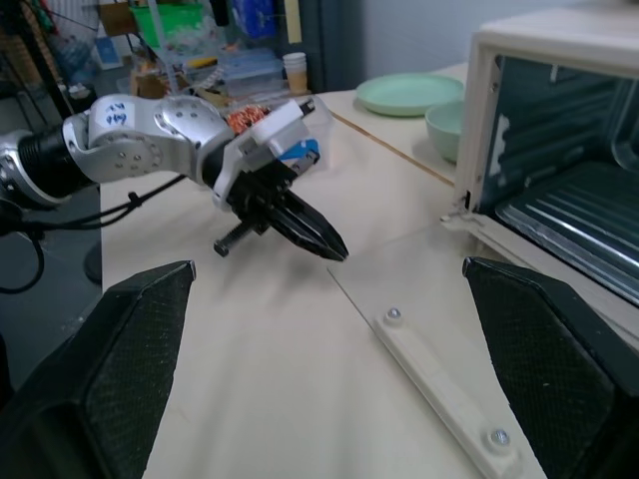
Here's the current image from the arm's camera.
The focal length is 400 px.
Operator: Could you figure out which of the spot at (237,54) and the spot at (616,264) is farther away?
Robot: The spot at (237,54).
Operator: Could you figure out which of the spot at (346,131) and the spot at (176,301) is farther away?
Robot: The spot at (346,131).
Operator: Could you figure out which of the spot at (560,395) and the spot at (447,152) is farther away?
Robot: The spot at (447,152).
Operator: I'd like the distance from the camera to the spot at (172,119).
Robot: 32 centimeters.
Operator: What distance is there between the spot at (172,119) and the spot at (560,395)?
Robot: 32 centimeters.
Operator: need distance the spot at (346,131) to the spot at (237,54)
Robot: 77 centimeters.
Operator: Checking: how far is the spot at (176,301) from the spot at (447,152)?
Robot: 45 centimeters.
